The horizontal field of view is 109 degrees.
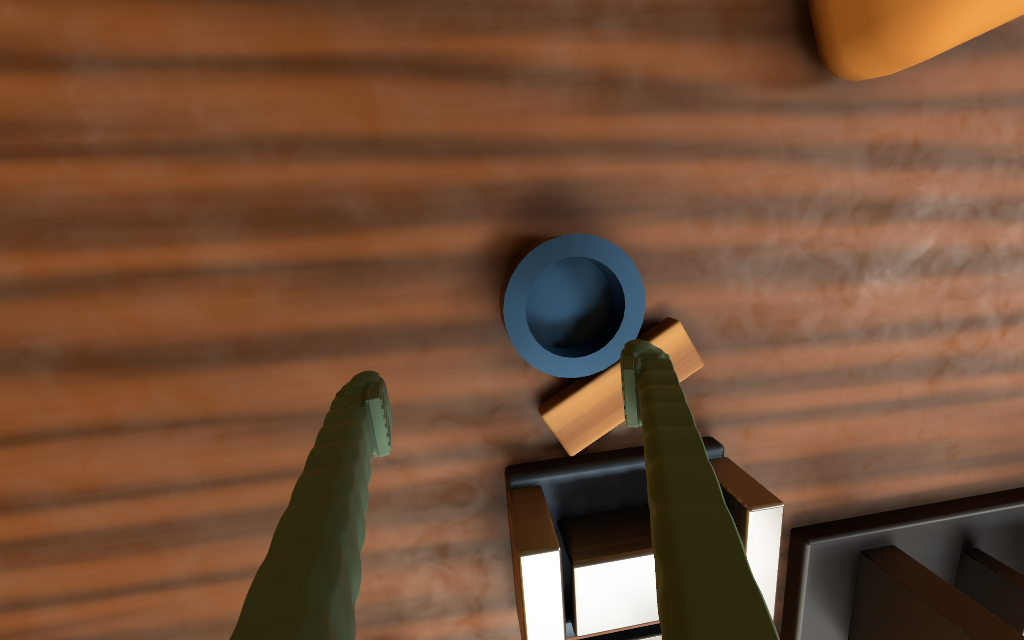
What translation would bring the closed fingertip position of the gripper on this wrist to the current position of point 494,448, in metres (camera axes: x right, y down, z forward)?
(-0.011, 0.072, 0.096)

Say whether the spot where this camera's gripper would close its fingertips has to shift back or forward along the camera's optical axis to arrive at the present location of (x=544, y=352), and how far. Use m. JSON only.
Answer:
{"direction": "forward", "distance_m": 0.047}

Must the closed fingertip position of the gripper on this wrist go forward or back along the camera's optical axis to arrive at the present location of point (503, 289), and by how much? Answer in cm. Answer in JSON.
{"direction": "forward", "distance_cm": 4.8}

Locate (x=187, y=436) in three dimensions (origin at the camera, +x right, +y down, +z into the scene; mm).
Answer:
(-255, 91, 290)

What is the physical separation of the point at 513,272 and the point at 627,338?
102mm

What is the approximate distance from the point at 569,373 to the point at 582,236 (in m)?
0.10

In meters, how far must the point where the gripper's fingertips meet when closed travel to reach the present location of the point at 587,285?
0.12

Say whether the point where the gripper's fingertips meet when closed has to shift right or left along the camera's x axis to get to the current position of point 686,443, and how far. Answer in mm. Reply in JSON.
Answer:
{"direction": "right", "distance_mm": 59}

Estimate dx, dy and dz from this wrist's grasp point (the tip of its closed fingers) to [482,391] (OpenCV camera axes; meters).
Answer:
(-0.021, 0.020, 0.084)

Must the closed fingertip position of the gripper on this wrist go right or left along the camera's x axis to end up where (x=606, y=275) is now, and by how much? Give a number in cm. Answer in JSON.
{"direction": "right", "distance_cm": 7.9}

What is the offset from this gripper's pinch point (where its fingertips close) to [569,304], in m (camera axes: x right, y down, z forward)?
(0.051, -0.054, 0.070)

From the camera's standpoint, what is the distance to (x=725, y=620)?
62 mm

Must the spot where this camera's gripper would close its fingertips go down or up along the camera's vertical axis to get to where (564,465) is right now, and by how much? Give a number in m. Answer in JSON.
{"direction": "down", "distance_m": 0.084}

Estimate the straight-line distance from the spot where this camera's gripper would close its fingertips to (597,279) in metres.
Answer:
0.12

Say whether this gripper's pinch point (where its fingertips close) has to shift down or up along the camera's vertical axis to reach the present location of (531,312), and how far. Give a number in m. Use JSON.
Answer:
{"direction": "up", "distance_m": 0.047}

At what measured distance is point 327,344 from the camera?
0.29m

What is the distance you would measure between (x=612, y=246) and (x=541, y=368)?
0.10 metres

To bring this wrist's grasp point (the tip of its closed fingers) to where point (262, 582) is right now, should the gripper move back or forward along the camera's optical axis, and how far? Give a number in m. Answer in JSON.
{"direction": "back", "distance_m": 0.149}

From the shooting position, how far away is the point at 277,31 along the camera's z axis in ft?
0.80

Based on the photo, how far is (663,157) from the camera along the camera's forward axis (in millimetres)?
293
